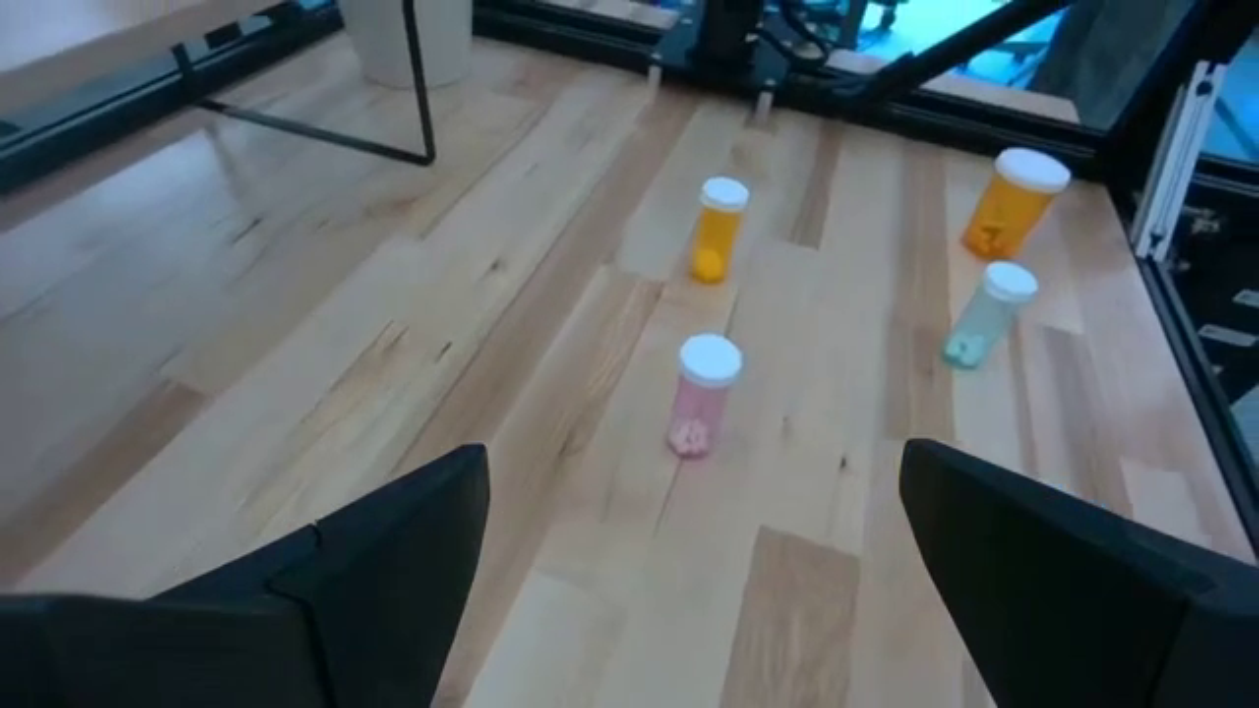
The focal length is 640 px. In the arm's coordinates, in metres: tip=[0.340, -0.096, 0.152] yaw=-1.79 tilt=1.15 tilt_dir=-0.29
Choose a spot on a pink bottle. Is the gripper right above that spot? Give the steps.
Pink bottle: pixel (705, 394)
Going straight down, the gripper lands: below the picture
Error right in the picture ≈ 0.035 m
Error up in the picture ≈ 0.119 m
Picture right, in the arm's axes = (cos(yaw), sin(yaw)) = (cos(-1.79), sin(-1.79)) = (-0.217, -0.976)
Picture up, in the arm's axes = (-sin(yaw), cos(yaw)) = (0.976, -0.217)
Move = error right * picture right + error up * picture up = 0.035 * (-0.217, -0.976) + 0.119 * (0.976, -0.217) = (0.109, -0.060) m
New position = tip + move = (0.340, -0.096) + (0.109, -0.060) = (0.449, -0.156) m
Distance to move = sqrt(0.109^2 + (-0.060)^2) = 0.124 m
Lined up (within 0.02 m)? 0.124 >= 0.02, so no
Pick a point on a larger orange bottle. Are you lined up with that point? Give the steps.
Larger orange bottle: pixel (1016, 201)
Going straight down, the gripper lands: below the picture
Error right in the picture ≈ 0.261 m
Error up in the picture ≈ 0.312 m
Picture right, in the arm's axes = (cos(yaw), sin(yaw)) = (cos(-1.79), sin(-1.79)) = (-0.217, -0.976)
Picture up, in the arm's axes = (-sin(yaw), cos(yaw)) = (0.976, -0.217)
Move = error right * picture right + error up * picture up = 0.261 * (-0.217, -0.976) + 0.312 * (0.976, -0.217) = (0.248, -0.322) m
New position = tip + move = (0.340, -0.096) + (0.248, -0.322) = (0.588, -0.418) m
Distance to move = sqrt(0.248^2 + (-0.322)^2) = 0.406 m
Lined up (within 0.02 m)? 0.406 >= 0.02, so no
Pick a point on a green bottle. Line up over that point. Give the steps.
Green bottle: pixel (984, 313)
Going straight down, the gripper lands: below the picture
Error right in the picture ≈ 0.198 m
Error up in the picture ≈ 0.200 m
Picture right, in the arm's axes = (cos(yaw), sin(yaw)) = (cos(-1.79), sin(-1.79)) = (-0.217, -0.976)
Picture up, in the arm's axes = (-sin(yaw), cos(yaw)) = (0.976, -0.217)
Move = error right * picture right + error up * picture up = 0.198 * (-0.217, -0.976) + 0.200 * (0.976, -0.217) = (0.152, -0.237) m
New position = tip + move = (0.340, -0.096) + (0.152, -0.237) = (0.492, -0.333) m
Distance to move = sqrt(0.152^2 + (-0.237)^2) = 0.282 m
Lined up to begin with (within 0.02 m)? 0.282 >= 0.02, so no
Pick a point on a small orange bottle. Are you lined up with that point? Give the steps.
Small orange bottle: pixel (719, 229)
Going straight down, the gripper lands: below the picture
Error right in the picture ≈ 0.055 m
Error up in the picture ≈ 0.259 m
Picture right, in the arm's axes = (cos(yaw), sin(yaw)) = (cos(-1.79), sin(-1.79)) = (-0.217, -0.976)
Picture up, in the arm's axes = (-sin(yaw), cos(yaw)) = (0.976, -0.217)
Move = error right * picture right + error up * picture up = 0.055 * (-0.217, -0.976) + 0.259 * (0.976, -0.217) = (0.241, -0.110) m
New position = tip + move = (0.340, -0.096) + (0.241, -0.110) = (0.581, -0.206) m
Distance to move = sqrt(0.241^2 + (-0.110)^2) = 0.265 m
Lined up (within 0.02 m)? 0.265 >= 0.02, so no
